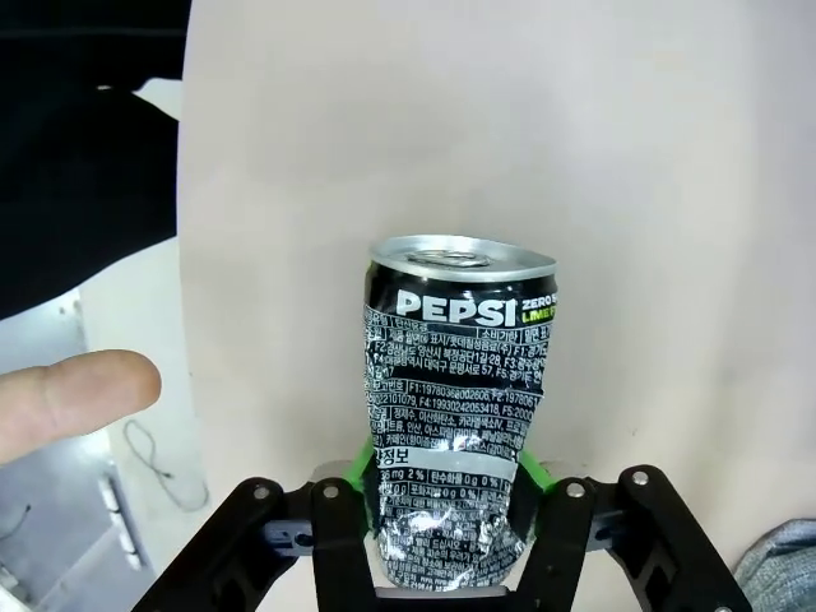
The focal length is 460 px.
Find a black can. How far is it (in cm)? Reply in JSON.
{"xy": [460, 309], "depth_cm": 10.3}
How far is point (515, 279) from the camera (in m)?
0.103
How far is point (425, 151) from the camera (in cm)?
14.4
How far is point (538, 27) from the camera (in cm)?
12.7
